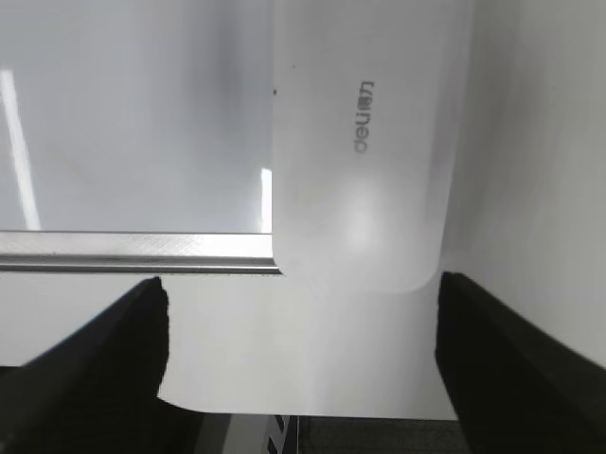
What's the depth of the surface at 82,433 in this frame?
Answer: 76 millimeters
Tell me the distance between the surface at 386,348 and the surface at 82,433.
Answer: 206 millimeters
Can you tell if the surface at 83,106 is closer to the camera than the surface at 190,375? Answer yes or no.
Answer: yes
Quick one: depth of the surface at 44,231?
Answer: 239 millimeters
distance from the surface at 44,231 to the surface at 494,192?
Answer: 227 millimeters
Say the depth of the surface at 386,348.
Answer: 261 millimeters
